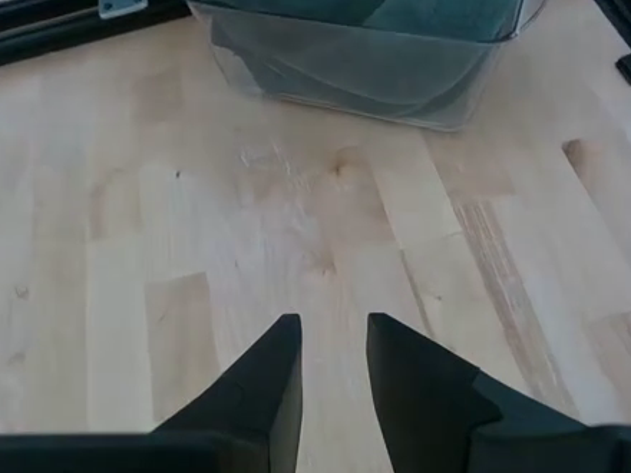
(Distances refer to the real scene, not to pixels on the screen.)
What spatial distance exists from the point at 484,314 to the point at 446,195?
93 mm

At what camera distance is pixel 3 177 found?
1.299ft

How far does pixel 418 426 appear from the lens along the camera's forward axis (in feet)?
0.24

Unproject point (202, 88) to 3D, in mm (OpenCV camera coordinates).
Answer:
(-104, -136, 422)

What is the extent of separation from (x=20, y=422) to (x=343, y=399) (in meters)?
0.22

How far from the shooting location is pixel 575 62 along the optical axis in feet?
1.31

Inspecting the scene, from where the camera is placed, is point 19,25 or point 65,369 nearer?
point 65,369

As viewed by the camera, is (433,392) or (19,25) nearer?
(433,392)

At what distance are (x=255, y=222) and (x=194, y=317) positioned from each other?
0.09 metres

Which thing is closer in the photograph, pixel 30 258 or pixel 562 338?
pixel 562 338

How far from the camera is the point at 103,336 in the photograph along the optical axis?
0.32 m

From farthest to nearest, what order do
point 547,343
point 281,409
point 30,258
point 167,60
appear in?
1. point 167,60
2. point 30,258
3. point 547,343
4. point 281,409

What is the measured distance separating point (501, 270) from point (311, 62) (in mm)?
200

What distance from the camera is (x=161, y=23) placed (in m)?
0.47

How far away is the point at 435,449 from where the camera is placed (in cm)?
6.9

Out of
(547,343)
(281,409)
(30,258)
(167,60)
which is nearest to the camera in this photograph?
(281,409)

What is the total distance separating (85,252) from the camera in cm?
35.5

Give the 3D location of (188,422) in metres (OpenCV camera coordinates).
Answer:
(-0.017, 0.024, 0.059)

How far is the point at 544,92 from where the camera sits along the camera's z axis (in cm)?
38.8

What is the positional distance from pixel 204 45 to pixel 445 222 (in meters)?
0.29

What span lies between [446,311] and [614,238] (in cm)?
12.7

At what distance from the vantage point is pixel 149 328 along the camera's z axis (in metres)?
0.32

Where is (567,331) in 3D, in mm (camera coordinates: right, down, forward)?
(159, 61, 302)
